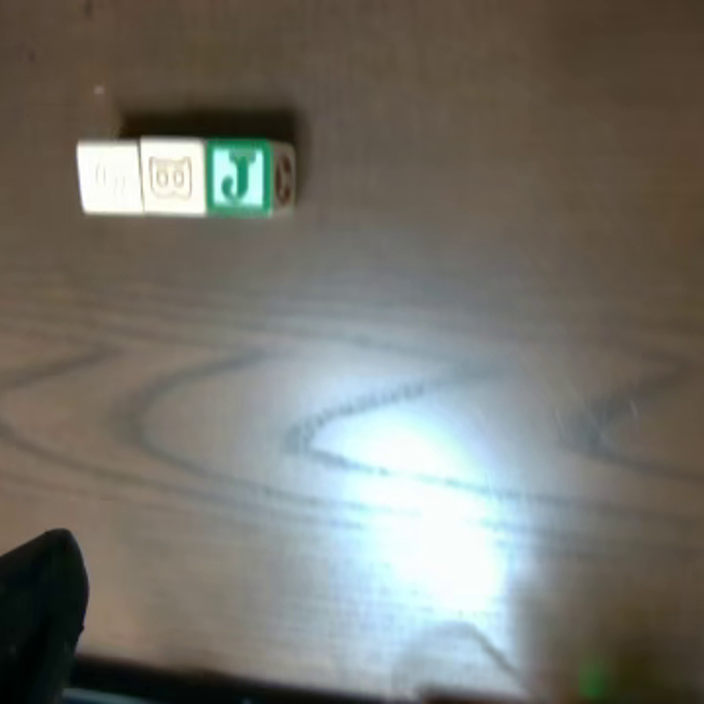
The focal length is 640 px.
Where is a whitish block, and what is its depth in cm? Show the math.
Position in the image: (110, 188)
Endpoints: (109, 141), (109, 214)
Size in the image = 214 - 141 = 73 px
Physical size ≈ 3.1 cm
Depth = focal length × physical size / size in the image = 640 × 3.1 / 73 = 27.2 cm
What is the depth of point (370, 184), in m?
0.28
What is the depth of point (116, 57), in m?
0.29
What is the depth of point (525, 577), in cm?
31.7
